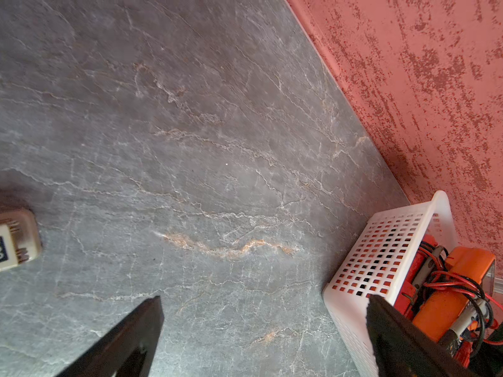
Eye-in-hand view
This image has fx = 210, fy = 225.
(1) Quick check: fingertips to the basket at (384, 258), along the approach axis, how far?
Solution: 15.2 centimetres
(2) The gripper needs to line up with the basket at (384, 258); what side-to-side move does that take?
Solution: right 16.4 centimetres
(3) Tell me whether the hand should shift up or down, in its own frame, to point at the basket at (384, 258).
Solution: down
